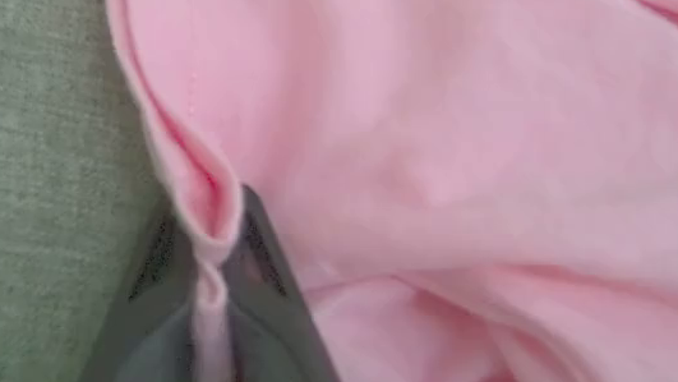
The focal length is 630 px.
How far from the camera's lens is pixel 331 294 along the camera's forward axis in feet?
0.323

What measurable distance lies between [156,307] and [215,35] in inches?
2.08

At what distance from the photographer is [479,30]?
12.8cm

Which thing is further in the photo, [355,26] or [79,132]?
[355,26]

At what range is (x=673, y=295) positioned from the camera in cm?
12.2

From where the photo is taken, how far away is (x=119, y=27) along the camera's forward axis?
0.096m

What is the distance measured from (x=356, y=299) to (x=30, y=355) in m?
0.049

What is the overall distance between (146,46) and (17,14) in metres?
0.021

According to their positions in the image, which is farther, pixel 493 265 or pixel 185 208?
pixel 493 265

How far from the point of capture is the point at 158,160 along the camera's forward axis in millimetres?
91

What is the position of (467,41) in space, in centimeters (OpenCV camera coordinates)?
(2.4, -2.9, 12.6)

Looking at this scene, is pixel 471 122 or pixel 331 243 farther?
pixel 471 122

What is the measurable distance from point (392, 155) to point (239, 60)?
0.031 metres

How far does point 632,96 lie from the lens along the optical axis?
138 millimetres

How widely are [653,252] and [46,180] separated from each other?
10.1 centimetres

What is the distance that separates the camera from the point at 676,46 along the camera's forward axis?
0.146 meters

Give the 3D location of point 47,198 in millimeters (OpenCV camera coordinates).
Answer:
(-41, 1, 83)

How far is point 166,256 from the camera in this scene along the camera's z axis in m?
0.085

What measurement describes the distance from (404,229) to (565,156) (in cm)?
4.0

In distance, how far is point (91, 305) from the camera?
0.269 ft

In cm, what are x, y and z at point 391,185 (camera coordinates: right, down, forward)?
(0.8, -0.1, 10.7)
